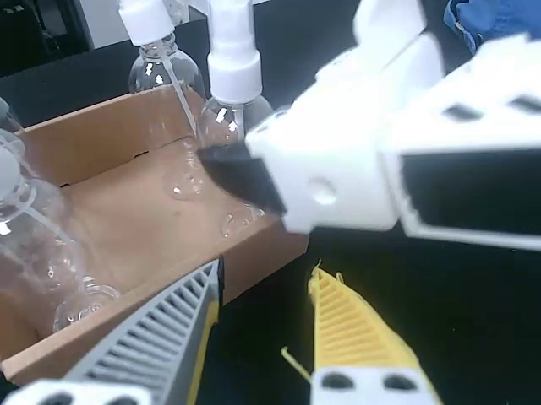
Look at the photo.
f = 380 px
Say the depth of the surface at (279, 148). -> About 106 mm
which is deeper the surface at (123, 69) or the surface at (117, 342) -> The surface at (123, 69)
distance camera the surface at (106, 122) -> About 284 mm
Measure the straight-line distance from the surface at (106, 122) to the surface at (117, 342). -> About 232 mm
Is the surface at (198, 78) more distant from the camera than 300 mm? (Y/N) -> N
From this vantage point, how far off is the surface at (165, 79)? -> About 215 mm
